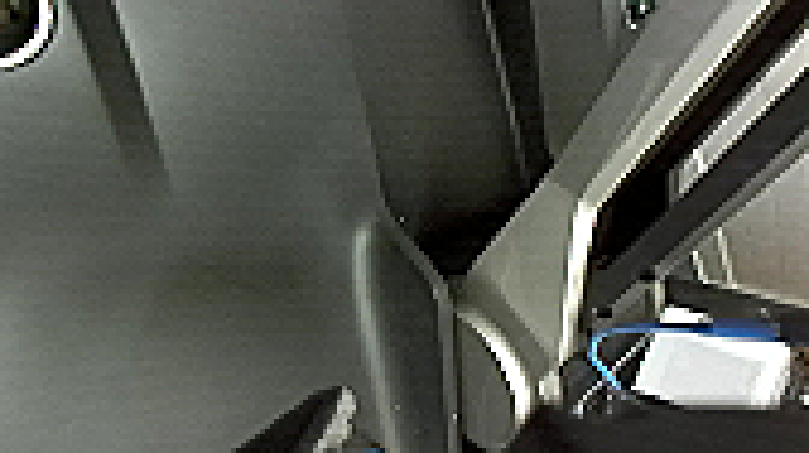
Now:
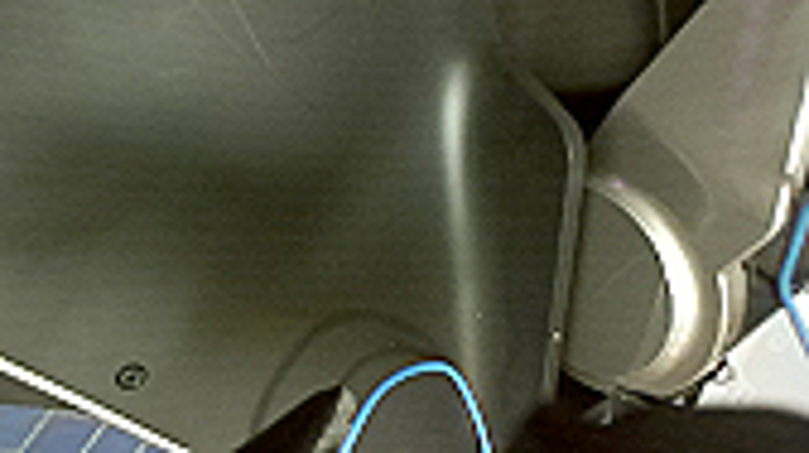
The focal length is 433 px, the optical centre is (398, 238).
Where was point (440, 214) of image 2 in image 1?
[356, 340]
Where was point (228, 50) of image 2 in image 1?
[193, 271]
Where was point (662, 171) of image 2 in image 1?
[497, 308]
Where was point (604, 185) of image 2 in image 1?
[466, 312]
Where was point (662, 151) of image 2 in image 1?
[495, 295]
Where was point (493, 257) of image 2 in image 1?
[399, 366]
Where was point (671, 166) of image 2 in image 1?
[502, 305]
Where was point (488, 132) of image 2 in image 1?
[384, 282]
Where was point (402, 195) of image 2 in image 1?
[325, 333]
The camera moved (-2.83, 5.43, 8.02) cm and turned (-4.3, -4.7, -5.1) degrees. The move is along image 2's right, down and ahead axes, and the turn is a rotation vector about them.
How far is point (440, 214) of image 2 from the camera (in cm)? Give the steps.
Same point in image 1: (356, 340)
Lens distortion: small
With the camera's turn undone = (356, 340) rotated by (4.3, 4.7, 5.1) degrees = (385, 303)
Parallax in y = 303 - 214 = 89 px
Pixels from centre = 303 - 238 = 65 px
Depth = (focal length * move down - pixels from centre * move ahead) / parallax = (433 * 5.43 - 65 * 8.02) / 89 = (2351.19 - 521.3) / 89 = 1829.89 / 89 = 20.6 cm
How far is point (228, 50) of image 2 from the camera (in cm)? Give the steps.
Same point in image 1: (193, 271)
Lens distortion: small
With the camera's turn undone = (193, 271) rotated by (4.3, 4.7, 5.1) degrees = (235, 222)
Parallax in y = 222 - 50 = 172 px
Pixels from centre = 222 - 238 = -16 px
Depth = (focal length * move down - pixels from centre * move ahead) / parallax = (433 * 5.43 - (-16) * 8.02) / 172 = (2351.19 - (-128.32)) / 172 = 2479.51 / 172 = 14.4 cm
